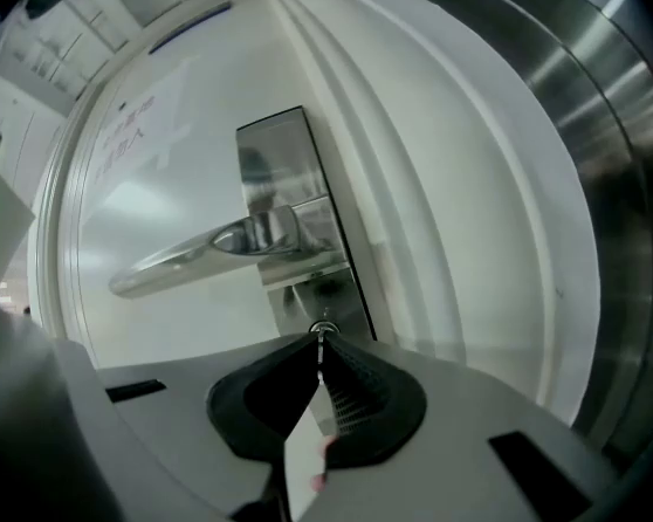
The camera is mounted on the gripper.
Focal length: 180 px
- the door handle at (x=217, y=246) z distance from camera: 6.6cm.
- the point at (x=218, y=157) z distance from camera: 13.8cm.
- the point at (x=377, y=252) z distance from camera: 11.6cm.
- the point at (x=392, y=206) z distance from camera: 9.7cm.
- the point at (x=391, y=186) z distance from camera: 9.6cm.
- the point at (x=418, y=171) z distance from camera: 9.0cm.
